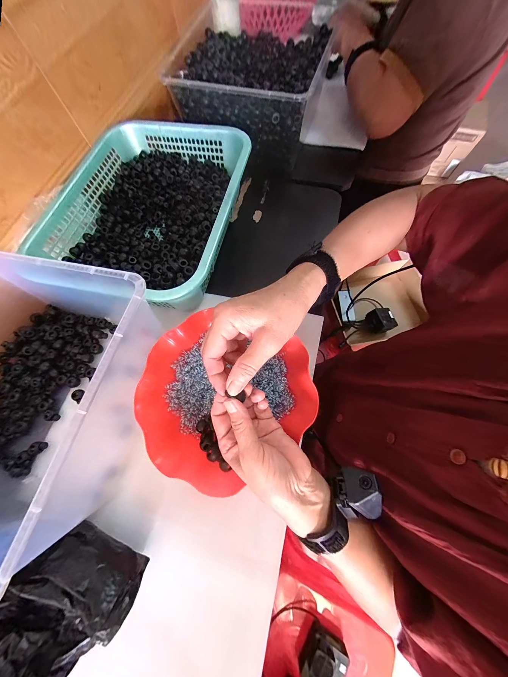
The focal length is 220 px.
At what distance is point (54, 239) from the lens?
1.207 feet

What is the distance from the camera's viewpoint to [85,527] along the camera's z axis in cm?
25.9

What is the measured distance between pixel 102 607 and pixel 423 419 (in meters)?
0.367

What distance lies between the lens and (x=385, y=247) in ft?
0.897

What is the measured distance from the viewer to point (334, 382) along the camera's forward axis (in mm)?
391

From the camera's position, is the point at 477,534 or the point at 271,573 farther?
the point at 271,573

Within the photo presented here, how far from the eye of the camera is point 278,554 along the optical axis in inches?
10.86

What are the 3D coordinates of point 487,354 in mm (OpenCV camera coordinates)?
(212, 14, 199)

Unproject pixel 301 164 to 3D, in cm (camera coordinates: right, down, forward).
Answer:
(11.0, -40.4, 50.9)

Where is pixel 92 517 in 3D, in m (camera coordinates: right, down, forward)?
(-0.202, 0.224, 0.275)

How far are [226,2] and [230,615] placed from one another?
3.562ft

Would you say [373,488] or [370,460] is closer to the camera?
[373,488]

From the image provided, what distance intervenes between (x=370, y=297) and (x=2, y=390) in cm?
97.0

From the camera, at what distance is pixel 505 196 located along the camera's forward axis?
0.655 ft

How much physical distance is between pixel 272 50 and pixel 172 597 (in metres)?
0.985

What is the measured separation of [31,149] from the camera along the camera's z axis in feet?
1.117

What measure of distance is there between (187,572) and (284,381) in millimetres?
269

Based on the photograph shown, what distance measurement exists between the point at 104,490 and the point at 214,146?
0.617m

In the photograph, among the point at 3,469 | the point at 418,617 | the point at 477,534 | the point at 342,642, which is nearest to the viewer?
the point at 477,534

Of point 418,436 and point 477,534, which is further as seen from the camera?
point 418,436

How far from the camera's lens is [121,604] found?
21.7cm

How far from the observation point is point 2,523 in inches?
9.28

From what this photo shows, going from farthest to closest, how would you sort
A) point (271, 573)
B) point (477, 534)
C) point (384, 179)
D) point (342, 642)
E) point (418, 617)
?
point (384, 179), point (342, 642), point (271, 573), point (418, 617), point (477, 534)
